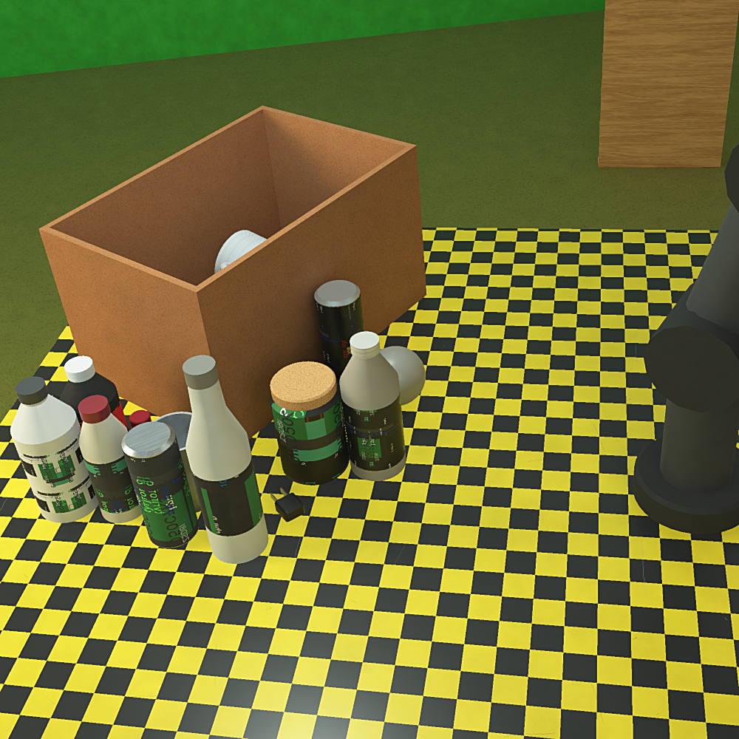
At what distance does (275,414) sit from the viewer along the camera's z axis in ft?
3.702

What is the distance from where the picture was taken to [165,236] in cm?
138.6

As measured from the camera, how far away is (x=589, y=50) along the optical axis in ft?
12.276

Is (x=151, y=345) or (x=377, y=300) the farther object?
(x=377, y=300)

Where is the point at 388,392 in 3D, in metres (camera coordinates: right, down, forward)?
(0.019, 0.024, 1.106)

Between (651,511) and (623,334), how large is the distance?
1.064 feet

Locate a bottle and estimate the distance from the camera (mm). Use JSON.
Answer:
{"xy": [107, 460], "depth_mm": 1101}

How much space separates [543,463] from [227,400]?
13.94 inches

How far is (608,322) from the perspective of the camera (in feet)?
4.484

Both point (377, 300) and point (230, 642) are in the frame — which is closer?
point (230, 642)

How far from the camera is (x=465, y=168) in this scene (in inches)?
122.89

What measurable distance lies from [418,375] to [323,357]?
0.123 m

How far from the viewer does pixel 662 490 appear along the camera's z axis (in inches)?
42.24

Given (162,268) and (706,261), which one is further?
(162,268)

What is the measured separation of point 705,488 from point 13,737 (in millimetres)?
687

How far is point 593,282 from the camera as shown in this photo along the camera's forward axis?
1442 millimetres

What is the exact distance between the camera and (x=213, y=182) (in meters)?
1.423

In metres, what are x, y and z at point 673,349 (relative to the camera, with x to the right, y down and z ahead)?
(0.272, -0.018, 0.963)

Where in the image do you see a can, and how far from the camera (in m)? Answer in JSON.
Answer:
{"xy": [338, 321], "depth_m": 1.229}
